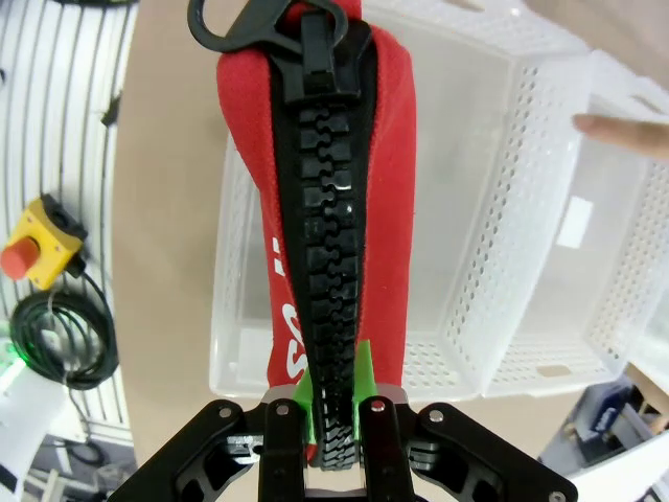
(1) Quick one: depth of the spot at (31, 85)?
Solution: 11.6in
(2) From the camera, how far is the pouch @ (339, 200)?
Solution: 3.6in
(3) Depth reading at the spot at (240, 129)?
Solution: 3.8in
